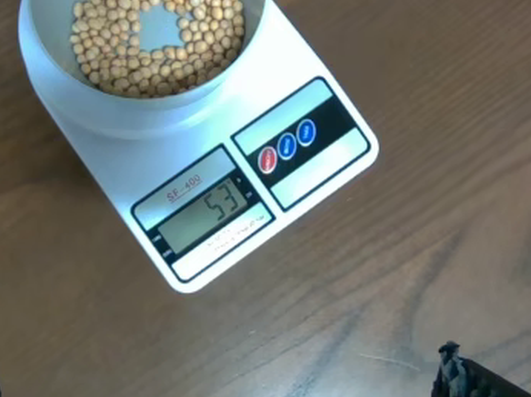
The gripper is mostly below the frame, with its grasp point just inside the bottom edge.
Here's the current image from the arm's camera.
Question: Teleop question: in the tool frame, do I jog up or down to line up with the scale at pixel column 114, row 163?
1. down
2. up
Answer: 1

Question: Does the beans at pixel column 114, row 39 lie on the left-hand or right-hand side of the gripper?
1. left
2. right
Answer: 1

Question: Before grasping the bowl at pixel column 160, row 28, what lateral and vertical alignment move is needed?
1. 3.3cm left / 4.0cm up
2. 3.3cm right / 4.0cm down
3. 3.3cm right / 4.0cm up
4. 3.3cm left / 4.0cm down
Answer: 1

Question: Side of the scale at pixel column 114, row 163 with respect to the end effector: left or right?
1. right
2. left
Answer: 2

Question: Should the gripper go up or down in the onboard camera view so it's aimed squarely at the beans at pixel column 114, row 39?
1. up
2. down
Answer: 1

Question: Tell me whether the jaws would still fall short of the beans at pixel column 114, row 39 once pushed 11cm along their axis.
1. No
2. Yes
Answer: 2

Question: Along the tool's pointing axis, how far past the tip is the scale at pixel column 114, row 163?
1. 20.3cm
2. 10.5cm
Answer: 1

